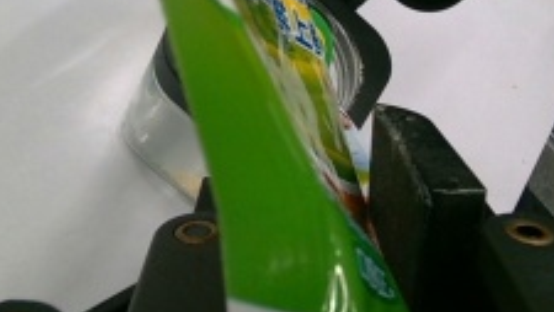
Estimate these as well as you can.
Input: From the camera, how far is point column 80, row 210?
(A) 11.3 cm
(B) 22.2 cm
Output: B
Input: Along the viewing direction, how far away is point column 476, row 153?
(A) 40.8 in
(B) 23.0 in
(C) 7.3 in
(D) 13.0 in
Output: D
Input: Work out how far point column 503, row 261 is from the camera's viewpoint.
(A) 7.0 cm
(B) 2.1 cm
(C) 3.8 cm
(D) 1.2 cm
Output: A
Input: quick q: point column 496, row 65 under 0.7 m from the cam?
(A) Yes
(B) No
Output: A
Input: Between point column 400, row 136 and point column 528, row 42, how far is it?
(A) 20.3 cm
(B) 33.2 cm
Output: B
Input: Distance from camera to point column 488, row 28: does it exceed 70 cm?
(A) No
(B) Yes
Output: A
